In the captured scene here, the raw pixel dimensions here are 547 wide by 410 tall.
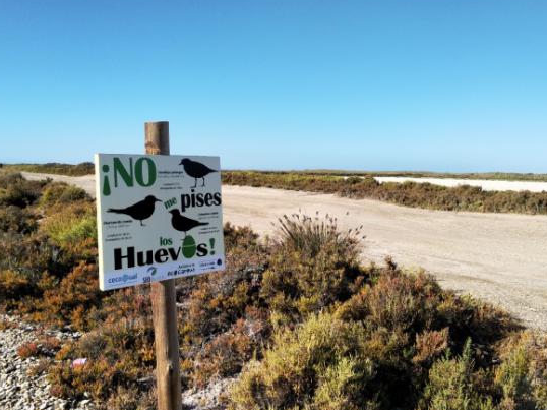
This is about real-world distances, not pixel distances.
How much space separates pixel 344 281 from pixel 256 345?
170cm

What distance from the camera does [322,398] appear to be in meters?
3.93

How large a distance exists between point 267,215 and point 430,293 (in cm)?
1118

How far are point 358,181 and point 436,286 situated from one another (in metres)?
22.5

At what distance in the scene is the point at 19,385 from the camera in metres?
5.24

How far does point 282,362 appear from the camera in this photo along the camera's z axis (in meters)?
4.38

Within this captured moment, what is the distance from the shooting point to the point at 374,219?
15305 millimetres

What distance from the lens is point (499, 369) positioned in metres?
4.17

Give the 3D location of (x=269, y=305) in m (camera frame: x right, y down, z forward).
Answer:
(-0.05, 1.45, 6.32)

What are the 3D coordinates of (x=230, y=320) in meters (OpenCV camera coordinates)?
(-0.61, 1.65, 6.21)

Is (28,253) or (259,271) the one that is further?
(28,253)

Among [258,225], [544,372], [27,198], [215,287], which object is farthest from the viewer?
[27,198]

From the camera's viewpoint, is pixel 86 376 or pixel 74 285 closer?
pixel 86 376

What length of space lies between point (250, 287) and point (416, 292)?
2.44m

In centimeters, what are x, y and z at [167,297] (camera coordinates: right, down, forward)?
(-73, 63, 300)

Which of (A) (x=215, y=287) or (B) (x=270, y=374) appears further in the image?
(A) (x=215, y=287)

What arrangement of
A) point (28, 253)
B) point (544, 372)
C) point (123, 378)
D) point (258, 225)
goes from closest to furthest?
point (544, 372) < point (123, 378) < point (28, 253) < point (258, 225)

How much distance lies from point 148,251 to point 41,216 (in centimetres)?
1584

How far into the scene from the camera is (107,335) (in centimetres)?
594

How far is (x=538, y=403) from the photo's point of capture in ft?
12.5

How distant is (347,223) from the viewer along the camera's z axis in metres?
14.2

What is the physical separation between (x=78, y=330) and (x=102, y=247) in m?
4.77

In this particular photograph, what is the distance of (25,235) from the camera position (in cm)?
1162
